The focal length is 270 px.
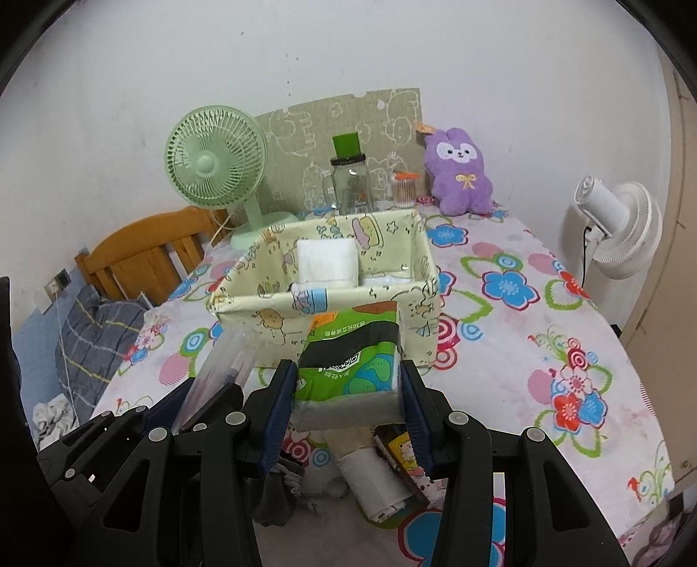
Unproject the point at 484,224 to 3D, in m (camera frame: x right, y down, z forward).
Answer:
(0.266, -0.144, 0.456)

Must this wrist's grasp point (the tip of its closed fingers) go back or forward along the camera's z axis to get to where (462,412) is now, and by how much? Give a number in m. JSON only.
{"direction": "back", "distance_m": 0.053}

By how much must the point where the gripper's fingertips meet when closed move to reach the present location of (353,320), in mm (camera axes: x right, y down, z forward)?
(3, -25, 12)

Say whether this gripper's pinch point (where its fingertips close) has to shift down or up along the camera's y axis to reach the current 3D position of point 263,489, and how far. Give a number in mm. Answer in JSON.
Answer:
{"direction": "down", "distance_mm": 93}

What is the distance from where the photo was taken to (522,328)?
248 millimetres

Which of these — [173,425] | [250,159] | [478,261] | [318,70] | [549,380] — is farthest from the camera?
[318,70]

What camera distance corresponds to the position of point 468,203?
0.484 m

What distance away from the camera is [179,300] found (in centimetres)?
44.0

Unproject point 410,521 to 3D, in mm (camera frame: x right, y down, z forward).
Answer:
(44, 155, 135)

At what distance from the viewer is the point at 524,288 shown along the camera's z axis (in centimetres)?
29.6

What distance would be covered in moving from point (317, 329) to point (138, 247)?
971mm

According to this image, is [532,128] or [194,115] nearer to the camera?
[194,115]

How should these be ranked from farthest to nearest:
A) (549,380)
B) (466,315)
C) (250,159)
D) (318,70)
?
(318,70), (250,159), (466,315), (549,380)

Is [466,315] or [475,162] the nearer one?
[466,315]

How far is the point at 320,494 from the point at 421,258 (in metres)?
0.215

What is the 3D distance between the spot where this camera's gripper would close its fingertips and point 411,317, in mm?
88

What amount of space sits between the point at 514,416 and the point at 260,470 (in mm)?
208

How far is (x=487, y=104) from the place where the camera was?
18.01 inches

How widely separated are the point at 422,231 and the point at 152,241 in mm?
890

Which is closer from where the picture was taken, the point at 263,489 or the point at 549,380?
the point at 263,489

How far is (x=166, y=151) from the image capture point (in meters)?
0.384

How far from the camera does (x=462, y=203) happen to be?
0.484 metres

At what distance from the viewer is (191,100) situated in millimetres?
484

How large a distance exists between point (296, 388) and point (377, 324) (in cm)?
5.0

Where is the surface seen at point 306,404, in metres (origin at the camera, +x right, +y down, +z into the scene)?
(-0.016, 0.041, 0.099)

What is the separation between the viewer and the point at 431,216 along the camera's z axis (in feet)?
1.691

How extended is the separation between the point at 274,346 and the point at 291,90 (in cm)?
59.9
